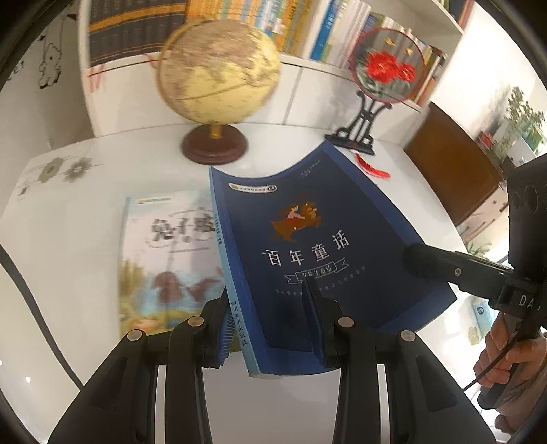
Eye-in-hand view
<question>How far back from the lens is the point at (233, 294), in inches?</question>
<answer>3.9 inches</answer>
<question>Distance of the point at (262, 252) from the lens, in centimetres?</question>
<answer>15.5 centimetres</answer>
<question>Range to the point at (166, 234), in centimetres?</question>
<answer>25.4 centimetres</answer>
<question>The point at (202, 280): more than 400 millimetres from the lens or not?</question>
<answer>No</answer>
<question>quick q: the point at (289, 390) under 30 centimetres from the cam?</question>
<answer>Yes</answer>
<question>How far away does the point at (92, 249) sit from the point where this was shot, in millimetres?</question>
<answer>230 millimetres</answer>
